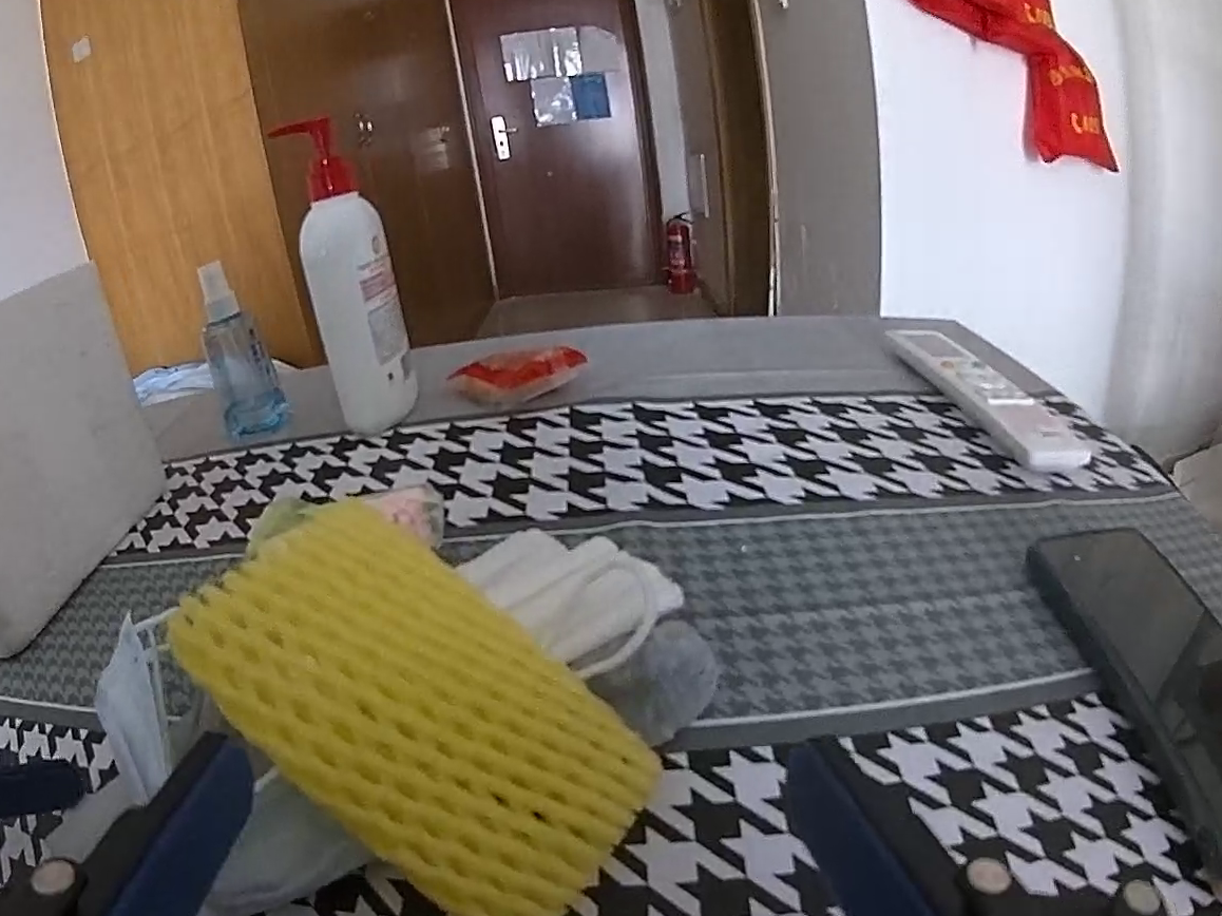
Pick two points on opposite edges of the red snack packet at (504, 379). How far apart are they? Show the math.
Physical size ≈ 8.0 cm
Edge pixels: (461, 394), (583, 353)
Size in pixels = sqrt((583 - 461)^2 + (394 - 353)^2) = 129 px
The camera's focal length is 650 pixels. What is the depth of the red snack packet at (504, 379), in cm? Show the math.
Distance = focal length * physical size / size in pixels = 650 * 8.0 / 129 = 40.3 cm
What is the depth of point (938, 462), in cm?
26.7
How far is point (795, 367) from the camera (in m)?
0.378
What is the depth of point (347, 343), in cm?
34.8
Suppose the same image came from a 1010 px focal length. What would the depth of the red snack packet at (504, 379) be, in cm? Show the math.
Distance = focal length * physical size / size in pixels = 1010 * 8.0 / 129 = 62.6 cm
